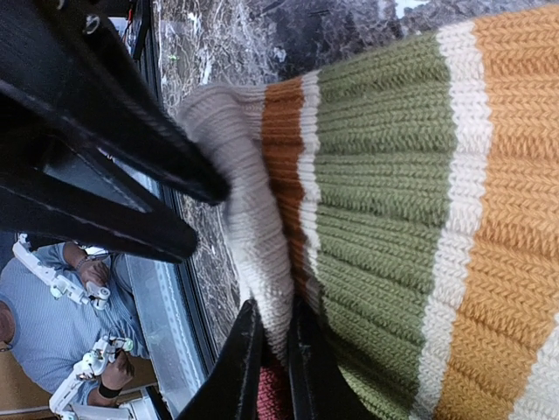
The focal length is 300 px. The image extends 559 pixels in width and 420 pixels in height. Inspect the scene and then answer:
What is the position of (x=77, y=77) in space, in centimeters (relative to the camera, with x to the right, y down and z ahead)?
(-3.4, -2.3, 4.2)

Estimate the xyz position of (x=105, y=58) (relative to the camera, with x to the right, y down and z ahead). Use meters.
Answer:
(-0.048, -0.045, 0.071)

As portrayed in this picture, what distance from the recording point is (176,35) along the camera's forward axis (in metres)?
0.178

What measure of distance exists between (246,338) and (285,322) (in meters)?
0.014

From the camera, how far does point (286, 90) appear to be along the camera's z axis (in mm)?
75

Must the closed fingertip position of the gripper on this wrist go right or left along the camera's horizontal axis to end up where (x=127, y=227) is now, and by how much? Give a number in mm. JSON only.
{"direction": "left", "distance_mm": 34}

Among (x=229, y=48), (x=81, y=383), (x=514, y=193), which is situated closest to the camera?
(x=514, y=193)

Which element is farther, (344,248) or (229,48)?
(229,48)

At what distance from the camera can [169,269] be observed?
0.241 metres

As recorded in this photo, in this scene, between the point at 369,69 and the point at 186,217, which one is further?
the point at 186,217

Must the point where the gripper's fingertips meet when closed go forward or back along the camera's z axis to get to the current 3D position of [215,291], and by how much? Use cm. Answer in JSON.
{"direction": "forward", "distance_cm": 8.4}

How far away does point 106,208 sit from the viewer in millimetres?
59

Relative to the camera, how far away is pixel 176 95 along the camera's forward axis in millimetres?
184

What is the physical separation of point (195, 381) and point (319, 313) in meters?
0.222

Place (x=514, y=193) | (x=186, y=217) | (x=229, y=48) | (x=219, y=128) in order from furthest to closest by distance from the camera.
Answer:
1. (x=186, y=217)
2. (x=229, y=48)
3. (x=219, y=128)
4. (x=514, y=193)

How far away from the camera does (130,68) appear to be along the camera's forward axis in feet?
0.238

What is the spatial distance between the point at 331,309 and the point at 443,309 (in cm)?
3.1

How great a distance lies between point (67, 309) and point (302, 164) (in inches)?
42.29

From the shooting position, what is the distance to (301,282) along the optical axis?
0.078 meters

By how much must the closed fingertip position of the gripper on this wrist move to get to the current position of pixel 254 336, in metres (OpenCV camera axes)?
(-0.005, -0.002, -0.018)

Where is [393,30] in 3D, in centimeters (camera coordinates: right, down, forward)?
(2.7, -4.0, 5.5)

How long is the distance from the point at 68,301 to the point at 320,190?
1.073 m

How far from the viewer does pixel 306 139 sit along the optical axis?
0.070 m

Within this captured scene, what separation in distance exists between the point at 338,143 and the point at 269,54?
53 mm

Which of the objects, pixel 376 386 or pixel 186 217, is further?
pixel 186 217

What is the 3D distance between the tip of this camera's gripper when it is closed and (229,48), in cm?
10.9

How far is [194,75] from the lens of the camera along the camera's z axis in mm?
155
